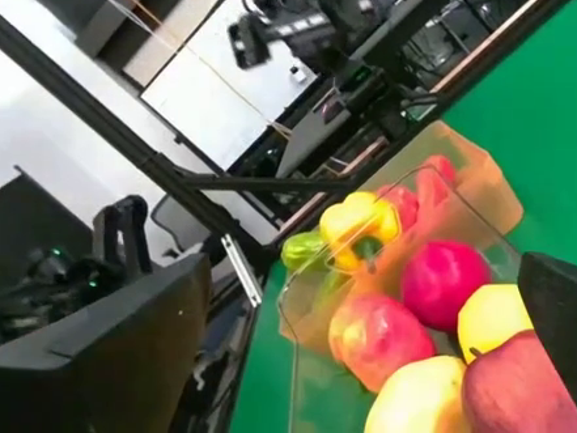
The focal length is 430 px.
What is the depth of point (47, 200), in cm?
244.2
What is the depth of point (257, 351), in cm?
59.5
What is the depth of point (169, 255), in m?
3.45
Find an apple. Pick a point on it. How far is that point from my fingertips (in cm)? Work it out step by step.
Where the fingertips would meet: at (374, 271), depth ≈ 10.9 cm
Apple: at (378, 336), depth ≈ 29.0 cm
Forward = object depth - fingertip depth = 29.0 - 10.9 = 18.1 cm
Right of the fingertips ≈ 2.0 cm
Down from the fingertips ≈ 7.5 cm
Total distance = √(forward² + right² + down²) = √(18.1² + 2.0² + 7.5²) = 19.7 cm
